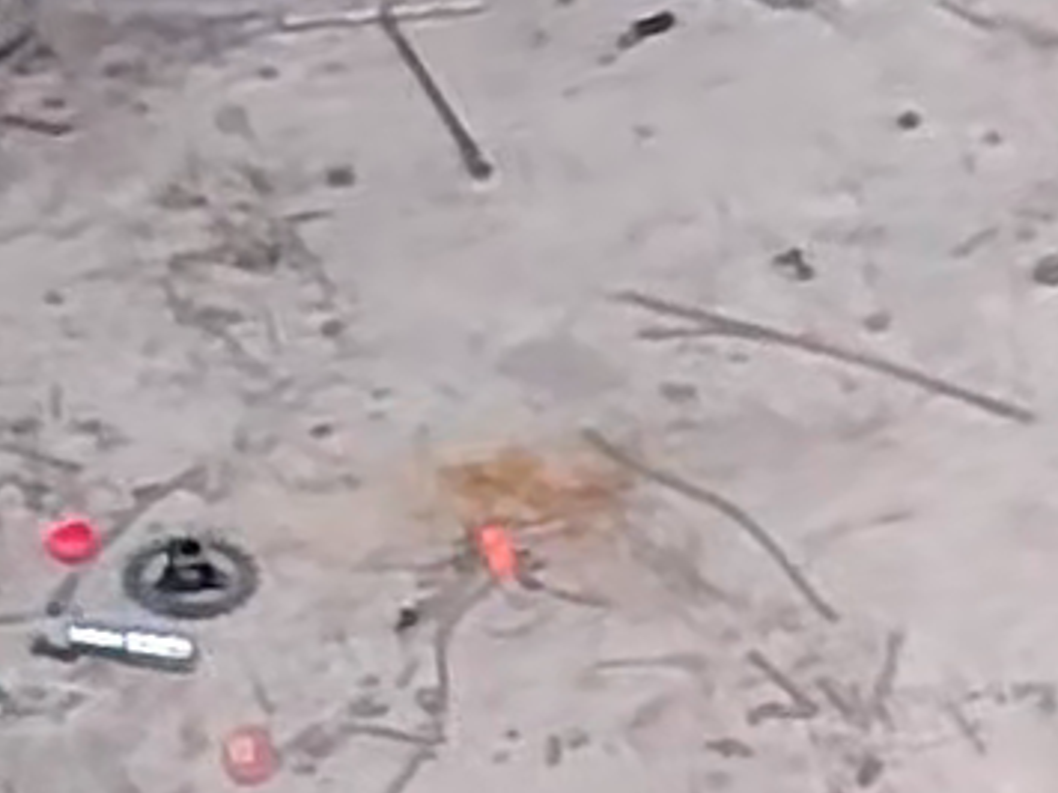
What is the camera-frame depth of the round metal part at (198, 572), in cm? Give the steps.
Edge pixels: (122, 578), (259, 578)
Real size across the line of sight ≈ 8.6 cm
Size in pixels = 259 - 122 = 137 px
Focal length ≈ 2280 px
Depth = focal length × real size / size in pixels = 2280 × 8.6 / 137 = 143.1 cm
